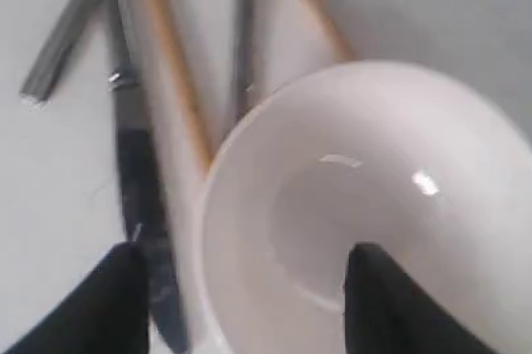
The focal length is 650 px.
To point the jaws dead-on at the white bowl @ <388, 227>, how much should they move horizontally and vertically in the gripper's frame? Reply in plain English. Aligning the claw with the white bowl @ <388, 227> in the gripper's frame takes 5.1 centimetres to the right and 4.6 centimetres down.
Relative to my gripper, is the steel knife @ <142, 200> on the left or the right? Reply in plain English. The steel knife @ <142, 200> lies to the gripper's left.
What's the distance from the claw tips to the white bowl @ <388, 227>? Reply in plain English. The gap from the gripper tips to the white bowl @ <388, 227> is around 12.2 centimetres.
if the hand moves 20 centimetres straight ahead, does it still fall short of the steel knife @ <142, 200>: no
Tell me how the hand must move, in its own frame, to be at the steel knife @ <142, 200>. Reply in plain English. Measured from the fingertips in gripper coordinates, the steel knife @ <142, 200> lies 3.5 centimetres to the left, 3.4 centimetres down and 9.8 centimetres forward.
